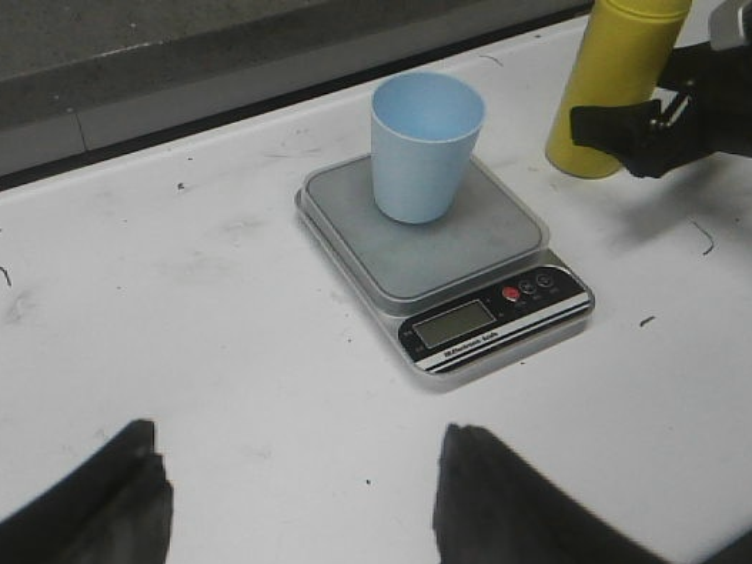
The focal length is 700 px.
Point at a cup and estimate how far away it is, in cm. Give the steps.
Location: (428, 114)
Opposite edges: (428, 72), (428, 222)
Apparent span = 222 - 72 = 150 px
Real span ≈ 10.0 cm
Distance = focal length * real span / apparent span = 700 * 10.0 / 150 = 46.7 cm
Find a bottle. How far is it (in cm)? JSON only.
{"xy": [631, 34], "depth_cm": 49.6}
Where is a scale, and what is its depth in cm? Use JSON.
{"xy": [467, 291], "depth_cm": 48.1}
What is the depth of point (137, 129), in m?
0.602
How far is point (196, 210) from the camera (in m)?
0.563
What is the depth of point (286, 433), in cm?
43.6
